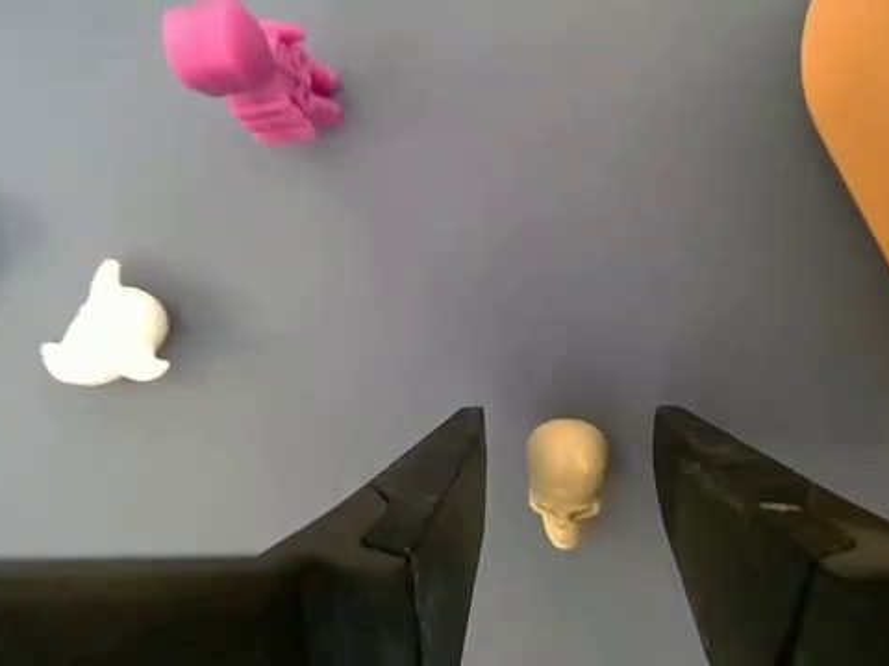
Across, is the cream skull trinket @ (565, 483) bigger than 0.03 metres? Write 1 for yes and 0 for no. 0
